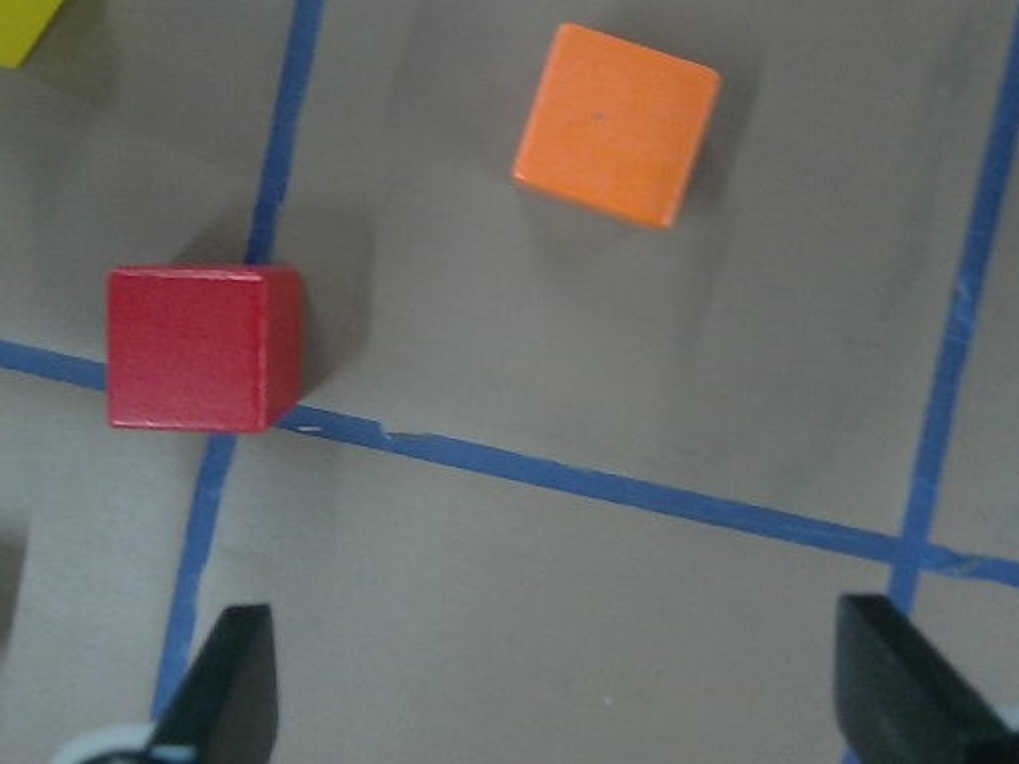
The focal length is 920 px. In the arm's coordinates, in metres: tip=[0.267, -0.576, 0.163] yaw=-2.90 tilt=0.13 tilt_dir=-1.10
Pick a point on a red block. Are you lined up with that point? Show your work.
Red block: at (201, 338)
Where the gripper would land: (530, 455)
Offset right in the picture ≈ -0.099 m
Offset up in the picture ≈ 0.046 m
Picture right, in the arm's axes = (cos(yaw), sin(yaw)) = (cos(-2.90), sin(-2.90)) = (-0.971, -0.239)
Picture up, in the arm's axes = (-sin(yaw), cos(yaw)) = (0.239, -0.971)
Move = offset right · picture right + offset up · picture up = -0.099 · (-0.971, -0.239) + 0.046 · (0.239, -0.971) = (0.107, -0.021) m
Goal = tip + move = (0.267, -0.576) + (0.107, -0.021) = (0.374, -0.597) m
Distance to move = √(0.107² + (-0.021)²) = 0.109 m
Lined up (within 0.02 m)? 0.109 ≥ 0.02, so no
